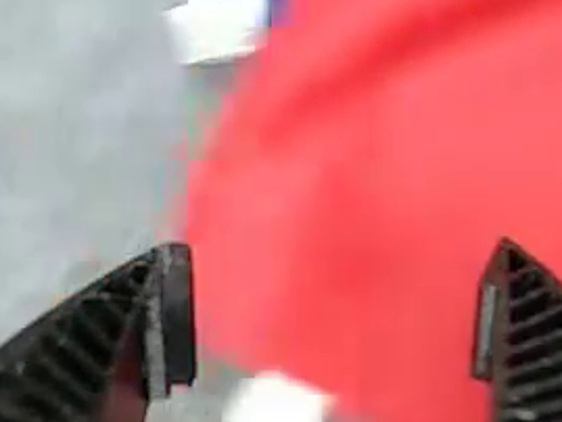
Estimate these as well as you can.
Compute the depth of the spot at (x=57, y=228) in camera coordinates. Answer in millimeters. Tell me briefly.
I'd say 227 millimeters.
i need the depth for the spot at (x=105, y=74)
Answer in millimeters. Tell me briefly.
The depth is 221 millimeters.
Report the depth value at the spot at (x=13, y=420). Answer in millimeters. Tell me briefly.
Estimated at 97 millimeters.
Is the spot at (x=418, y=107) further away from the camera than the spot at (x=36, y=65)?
No
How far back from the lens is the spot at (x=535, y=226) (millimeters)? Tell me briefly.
Estimated at 177 millimeters.
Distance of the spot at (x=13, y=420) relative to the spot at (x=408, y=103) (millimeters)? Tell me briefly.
Around 106 millimeters.
